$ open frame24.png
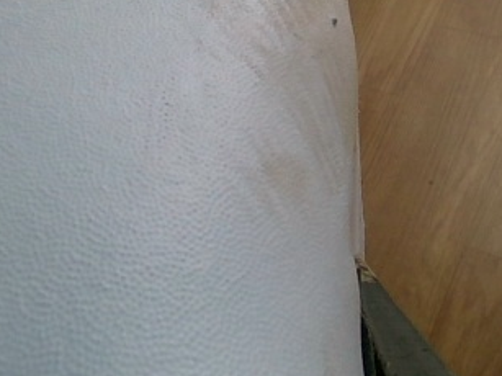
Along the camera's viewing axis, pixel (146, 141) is 6 cm out.
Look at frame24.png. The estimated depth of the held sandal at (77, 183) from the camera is 6 cm.
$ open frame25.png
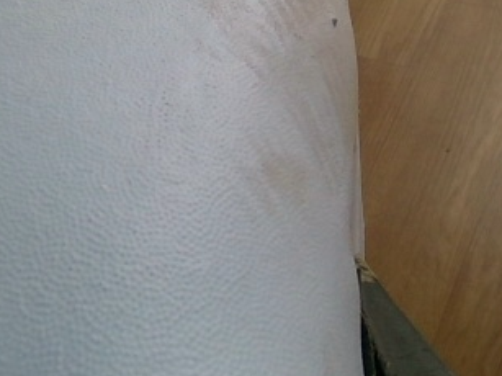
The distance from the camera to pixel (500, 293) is 55 cm.
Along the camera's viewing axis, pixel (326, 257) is 7 cm out.
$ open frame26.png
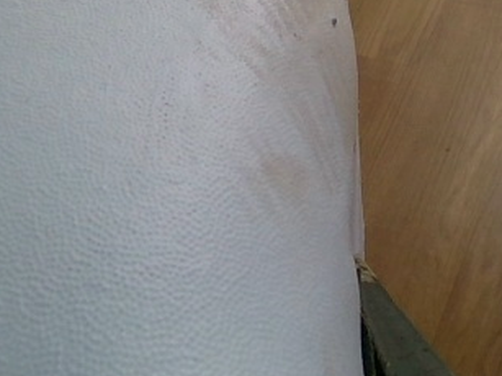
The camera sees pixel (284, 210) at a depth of 7 cm.
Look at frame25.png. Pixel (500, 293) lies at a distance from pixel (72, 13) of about 54 cm.
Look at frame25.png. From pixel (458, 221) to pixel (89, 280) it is 56 cm.
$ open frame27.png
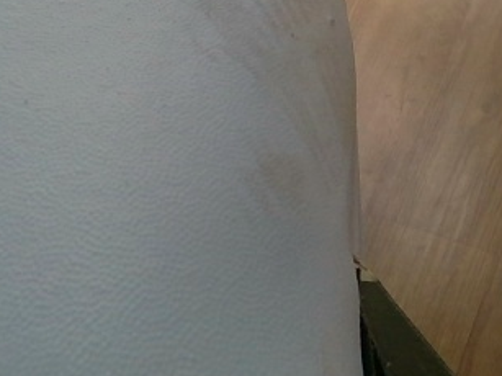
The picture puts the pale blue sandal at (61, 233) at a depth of 6 cm.
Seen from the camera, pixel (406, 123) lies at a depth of 62 cm.
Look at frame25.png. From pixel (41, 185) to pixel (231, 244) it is 2 cm.
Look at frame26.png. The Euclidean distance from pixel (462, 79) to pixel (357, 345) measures 61 cm.
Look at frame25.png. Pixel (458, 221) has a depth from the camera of 58 cm.
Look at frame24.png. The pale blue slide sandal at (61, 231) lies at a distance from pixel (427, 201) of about 56 cm.
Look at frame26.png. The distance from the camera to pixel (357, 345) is 7 cm.
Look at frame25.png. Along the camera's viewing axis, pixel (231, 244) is 7 cm out.
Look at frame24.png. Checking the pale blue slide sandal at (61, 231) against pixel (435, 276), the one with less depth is the pale blue slide sandal at (61, 231).
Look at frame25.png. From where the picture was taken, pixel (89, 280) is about 6 cm away.
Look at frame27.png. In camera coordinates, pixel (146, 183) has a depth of 6 cm.
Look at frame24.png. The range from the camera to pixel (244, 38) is 7 cm.
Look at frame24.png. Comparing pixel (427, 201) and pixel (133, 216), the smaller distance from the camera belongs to pixel (133, 216).
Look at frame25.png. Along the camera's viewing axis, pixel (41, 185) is 6 cm out.
